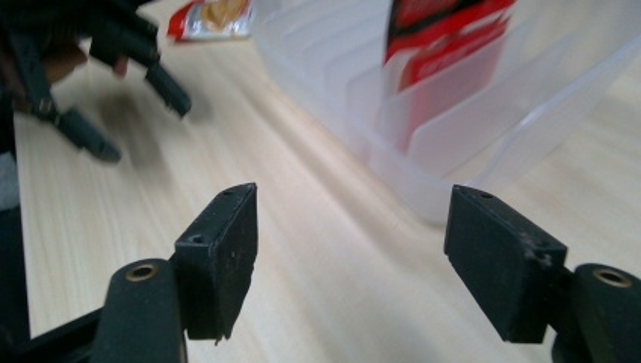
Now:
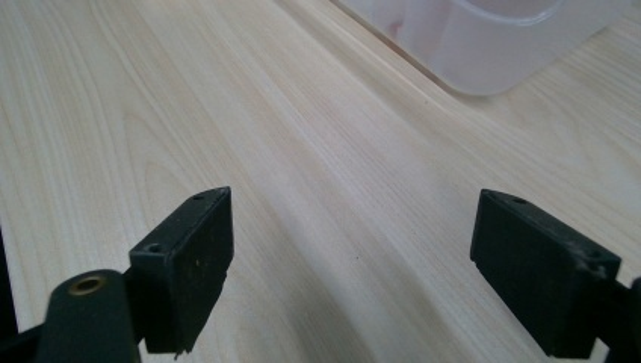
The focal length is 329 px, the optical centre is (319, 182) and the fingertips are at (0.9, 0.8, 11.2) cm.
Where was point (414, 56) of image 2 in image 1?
[384, 180]
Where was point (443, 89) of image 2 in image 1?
[409, 214]
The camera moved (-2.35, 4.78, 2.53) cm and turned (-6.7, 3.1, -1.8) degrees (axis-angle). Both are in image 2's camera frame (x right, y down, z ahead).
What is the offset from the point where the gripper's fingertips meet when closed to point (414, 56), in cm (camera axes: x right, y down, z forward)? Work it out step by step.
In image 1: (384, 180)
Lens distortion: small
With the camera's turn undone = (384, 180) rotated by (6.7, -3.1, 1.8) degrees = (367, 143)
Parallax in y = 143 − 56 = 87 px
Pixels from centre = 143 − 182 = -39 px
Depth = (focal length × move down − pixels from centre × move ahead) / parallax = (329 × 4.78 − (-39) × 2.53) / 87 = (1572.62 − (-98.67)) / 87 = 1671.29 / 87 = 19.2 cm
Right of the camera = (x − centre x) × depth / focal length = (414 − 319) × 19.2 / 329 = 5.5 cm
Down from the camera = (y − centre y) × depth / focal length = (56 − 182) × 19.2 / 329 = -7.4 cm
Offset = (right, down, depth) − fingertips = (5.5, -7.4, 19.2) − (0.9, 0.8, 11.2) = (4.6, -8.2, 8.0) cm
If I closed now, would that point be between the fingertips? no
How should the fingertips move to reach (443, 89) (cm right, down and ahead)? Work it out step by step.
In image 1: (409, 214)
Lens distortion: small
With the camera's turn undone = (409, 214) rotated by (6.7, -3.1, 1.8) degrees = (389, 178)
Parallax in y = 178 − 89 = 89 px
Pixels from centre = 178 − 182 = -4 px
Depth = (focal length × move down − pixels from centre × move ahead) / parallax = (329 × 4.78 − (-4) × 2.53) / 89 = (1572.62 − (-10.12)) / 89 = 1582.74 / 89 = 17.8 cm
Right of the camera = (x − centre x) × depth / focal length = (443 − 319) × 17.8 / 329 = 6.7 cm
Down from the camera = (y − centre y) × depth / focal length = (89 − 182) × 17.8 / 329 = -5.0 cm
Offset = (right, down, depth) − fingertips = (6.7, -5.0, 17.8) − (0.9, 0.8, 11.2) = (5.8, -5.8, 6.6) cm
If I closed now, would that point be between the fingertips? no
